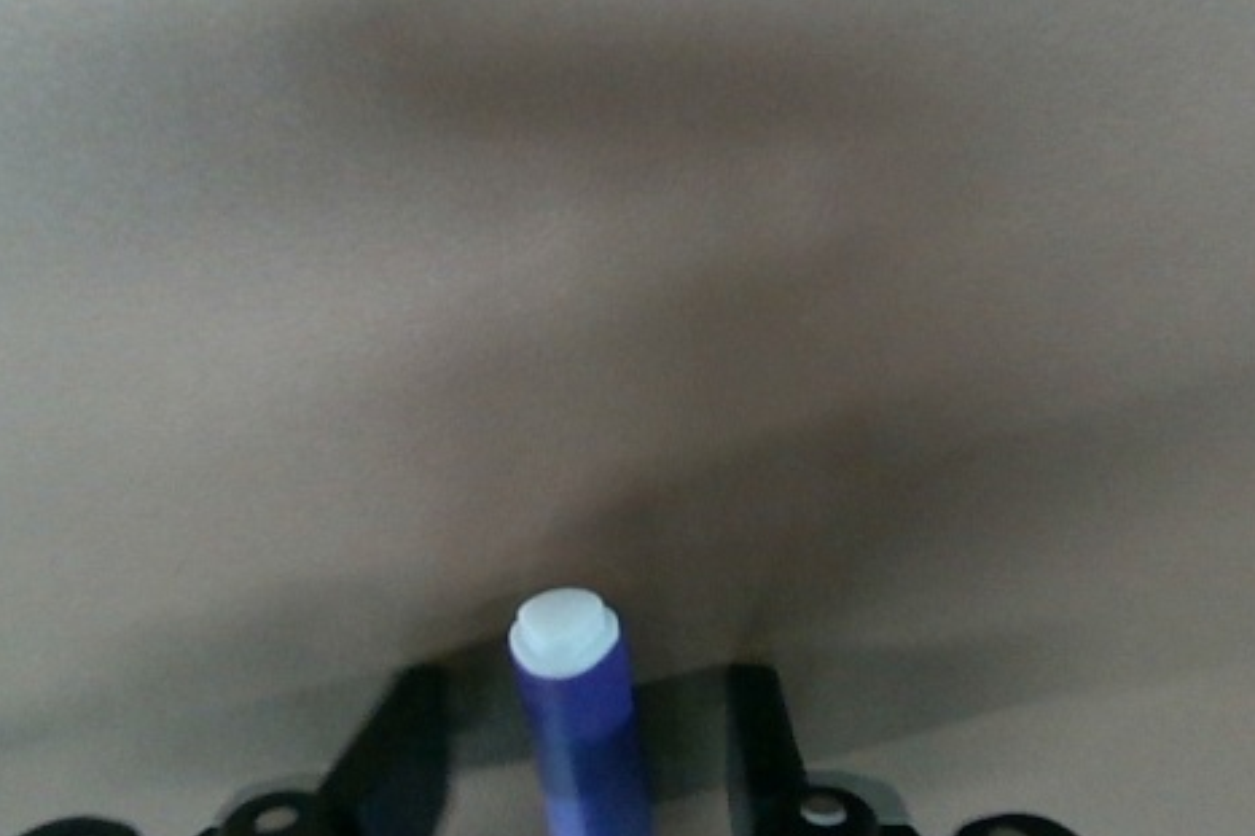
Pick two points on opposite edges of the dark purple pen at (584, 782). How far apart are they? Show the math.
Actual size: about 1.4 cm
Opposite edges: (543, 791), (643, 770)
Size in the image = sqrt((643 - 543)^2 + (791 - 770)^2) = 102 px
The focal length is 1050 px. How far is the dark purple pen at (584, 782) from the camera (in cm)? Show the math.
Distance = focal length * actual size / size in the image = 1050 * 1.4 / 102 = 14.4 cm
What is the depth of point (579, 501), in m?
0.141
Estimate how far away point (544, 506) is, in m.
0.141
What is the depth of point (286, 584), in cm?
14.5
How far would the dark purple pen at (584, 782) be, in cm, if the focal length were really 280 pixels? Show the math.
Distance = focal length * actual size / size in the image = 280 * 1.4 / 102 = 3.8 cm
